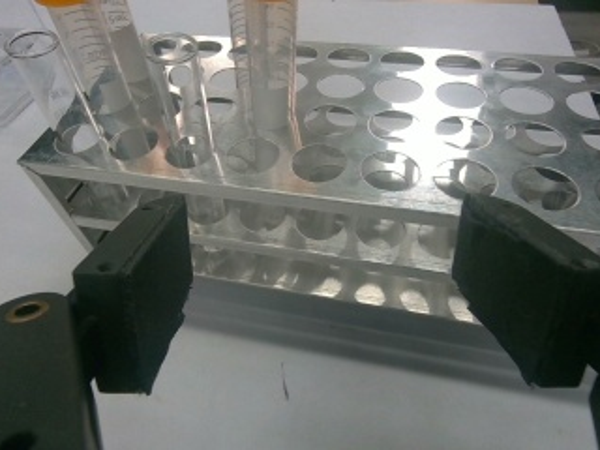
Calculate the distance from the point at 398,248 to the point at 272,209. Use cm.
=> 4.9
Calculate the distance from the point at 580,332 to the point at 540,177. Use cm.
=> 7.4
Calculate the distance from the point at 299,98 to the point at 353,147. Use cm.
=> 3.6
How far from the camera would you say the point at 299,98 is? Use cm.
=> 16.1
